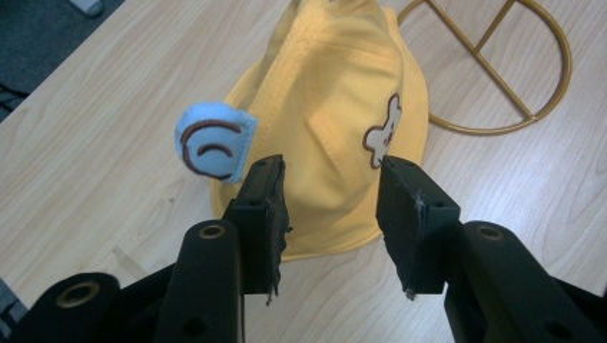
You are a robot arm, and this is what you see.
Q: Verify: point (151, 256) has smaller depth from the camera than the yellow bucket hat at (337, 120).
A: No.
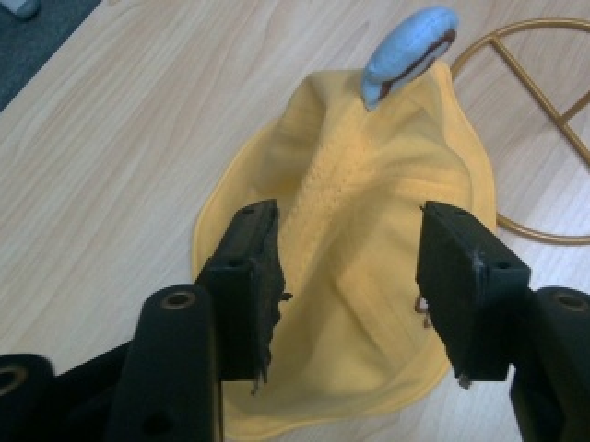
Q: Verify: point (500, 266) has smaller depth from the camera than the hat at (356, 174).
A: Yes.
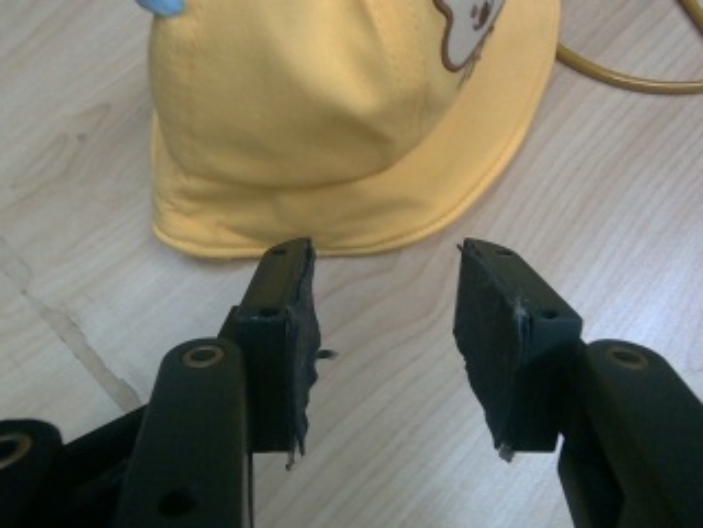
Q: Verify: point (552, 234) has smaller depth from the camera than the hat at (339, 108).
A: No.
